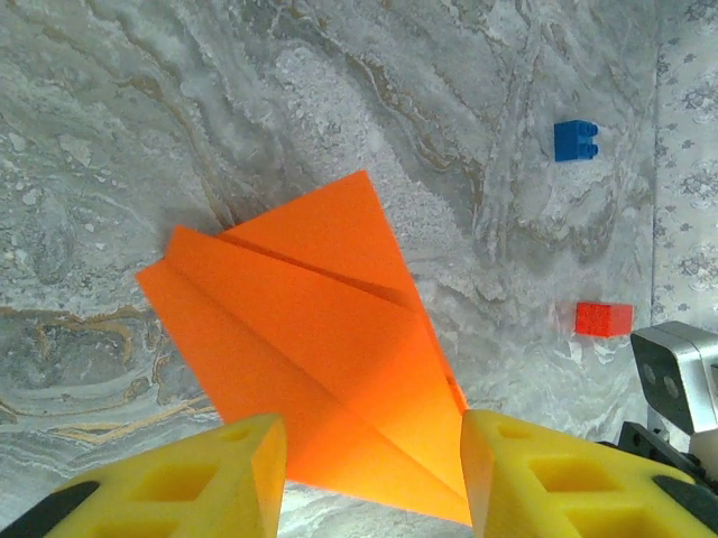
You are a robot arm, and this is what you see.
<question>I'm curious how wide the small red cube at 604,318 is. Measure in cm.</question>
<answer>about 3.1cm</answer>
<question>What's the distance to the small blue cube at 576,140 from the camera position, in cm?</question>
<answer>about 35.7cm</answer>
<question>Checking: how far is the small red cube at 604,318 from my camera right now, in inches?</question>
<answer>about 15.6in</answer>
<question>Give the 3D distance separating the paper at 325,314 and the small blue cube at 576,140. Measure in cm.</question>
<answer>about 29.1cm</answer>
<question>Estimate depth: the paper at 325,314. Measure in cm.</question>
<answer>about 17.2cm</answer>
